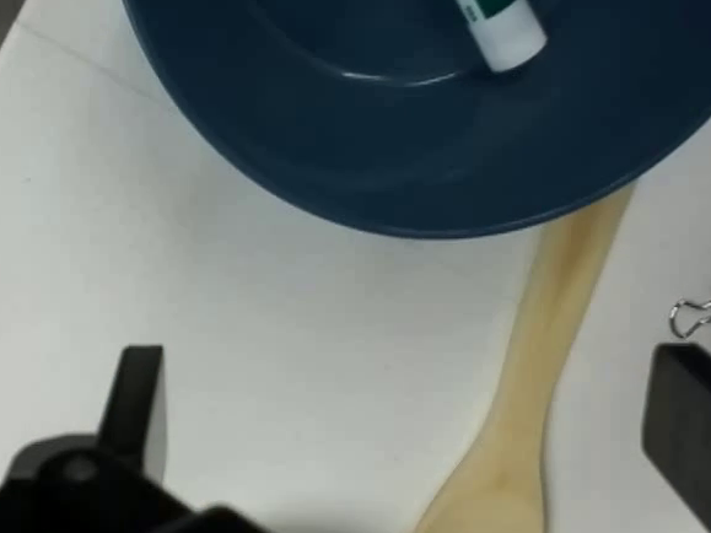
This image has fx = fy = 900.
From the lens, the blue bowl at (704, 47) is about 0.25 meters away.
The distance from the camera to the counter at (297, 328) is 0.33 meters.
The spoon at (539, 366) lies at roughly 0.36 meters from the camera.
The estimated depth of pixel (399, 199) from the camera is 0.25 meters.
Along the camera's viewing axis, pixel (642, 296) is 0.35 meters out.
